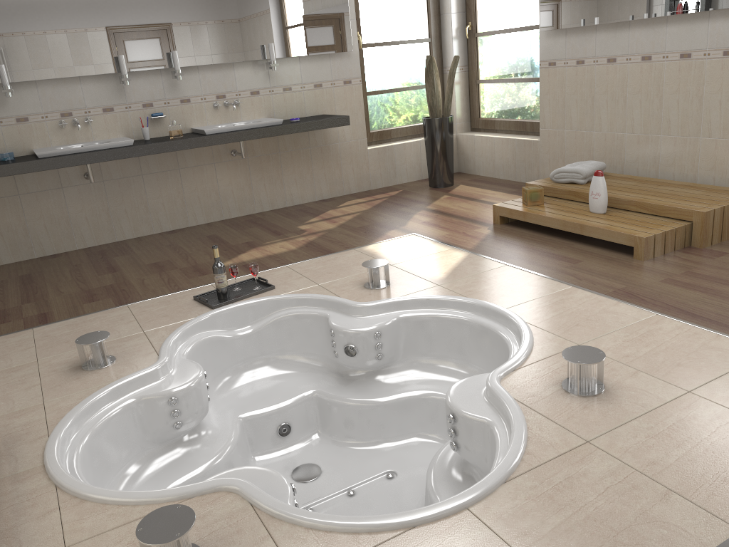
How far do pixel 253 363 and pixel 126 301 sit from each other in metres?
0.89

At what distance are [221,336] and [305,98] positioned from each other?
303cm

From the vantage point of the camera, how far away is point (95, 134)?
492 centimetres

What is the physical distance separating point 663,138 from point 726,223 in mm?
1058

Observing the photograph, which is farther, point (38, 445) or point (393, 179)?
point (393, 179)

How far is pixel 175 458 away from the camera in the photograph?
2.79 meters

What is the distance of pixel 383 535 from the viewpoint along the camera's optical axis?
1.69 m

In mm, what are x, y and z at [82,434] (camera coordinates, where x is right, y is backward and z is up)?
(-1088, -2433, -619)

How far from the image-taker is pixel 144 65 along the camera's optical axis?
193 inches

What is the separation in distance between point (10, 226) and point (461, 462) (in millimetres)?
3953

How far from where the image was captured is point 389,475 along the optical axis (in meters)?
2.96

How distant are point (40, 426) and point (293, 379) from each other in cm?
133

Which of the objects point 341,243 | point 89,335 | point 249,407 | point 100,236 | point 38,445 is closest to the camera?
point 38,445

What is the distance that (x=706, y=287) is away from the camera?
3097 millimetres

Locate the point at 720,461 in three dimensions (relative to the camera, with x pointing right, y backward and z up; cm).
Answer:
(104, -185, -55)

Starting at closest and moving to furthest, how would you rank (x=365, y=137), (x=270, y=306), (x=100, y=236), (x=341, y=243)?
(x=270, y=306) → (x=341, y=243) → (x=100, y=236) → (x=365, y=137)

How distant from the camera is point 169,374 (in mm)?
2848

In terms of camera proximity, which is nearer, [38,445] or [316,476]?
[38,445]

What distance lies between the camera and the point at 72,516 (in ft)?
6.21

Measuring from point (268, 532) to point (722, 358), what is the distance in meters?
1.81

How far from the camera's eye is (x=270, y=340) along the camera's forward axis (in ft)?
11.5

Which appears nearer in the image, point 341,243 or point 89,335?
point 89,335

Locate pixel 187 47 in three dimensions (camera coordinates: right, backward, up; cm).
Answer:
(-141, -502, 180)
